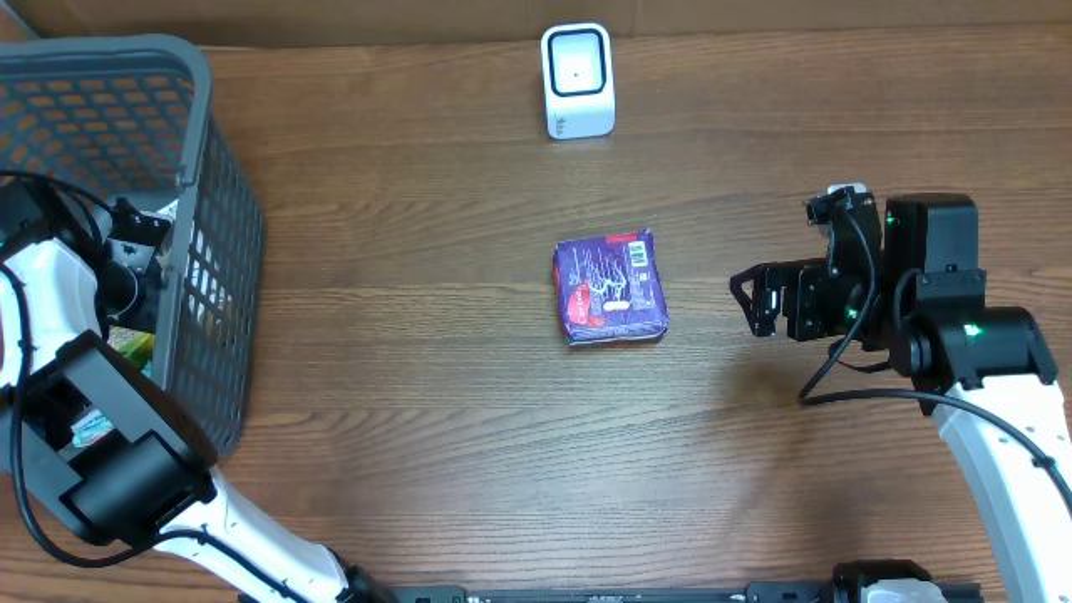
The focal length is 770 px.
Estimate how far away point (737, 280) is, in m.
0.72
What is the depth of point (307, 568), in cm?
64.8
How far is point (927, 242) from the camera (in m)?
0.54
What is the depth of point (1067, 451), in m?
0.46
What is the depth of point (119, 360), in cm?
50.8
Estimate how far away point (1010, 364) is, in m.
0.49
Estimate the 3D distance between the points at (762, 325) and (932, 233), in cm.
17.6
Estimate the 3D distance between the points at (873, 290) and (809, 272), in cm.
5.6
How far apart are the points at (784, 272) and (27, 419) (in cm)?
58.5
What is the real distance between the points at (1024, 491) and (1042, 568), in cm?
4.3
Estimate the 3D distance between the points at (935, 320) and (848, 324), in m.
0.12
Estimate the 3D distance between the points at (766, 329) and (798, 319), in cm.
3.3
